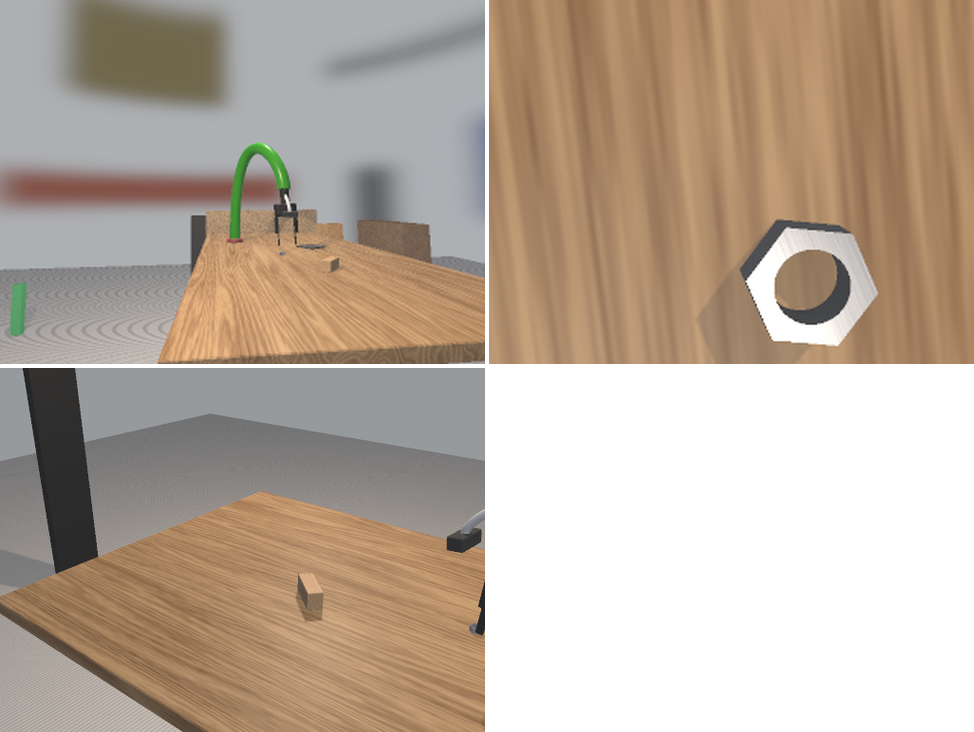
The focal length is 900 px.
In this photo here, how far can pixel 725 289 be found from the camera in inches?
6.32

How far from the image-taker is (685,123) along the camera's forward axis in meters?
0.157

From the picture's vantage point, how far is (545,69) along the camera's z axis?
0.153m

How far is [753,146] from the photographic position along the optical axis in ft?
0.520

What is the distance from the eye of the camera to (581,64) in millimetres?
154

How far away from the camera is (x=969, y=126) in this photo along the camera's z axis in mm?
162

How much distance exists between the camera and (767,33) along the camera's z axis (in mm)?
157

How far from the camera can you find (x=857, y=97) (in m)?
0.160

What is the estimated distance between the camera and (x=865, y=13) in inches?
6.23
